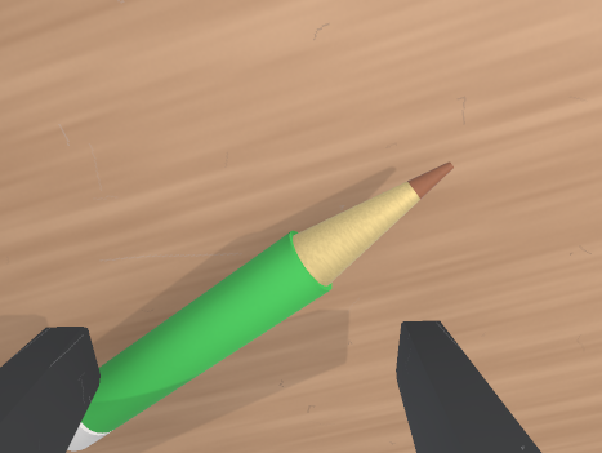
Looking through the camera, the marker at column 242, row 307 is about 7.2 cm away.
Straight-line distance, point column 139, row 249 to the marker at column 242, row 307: 2.6 cm.
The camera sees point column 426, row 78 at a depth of 6.7 cm.
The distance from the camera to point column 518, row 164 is 7.4 cm.
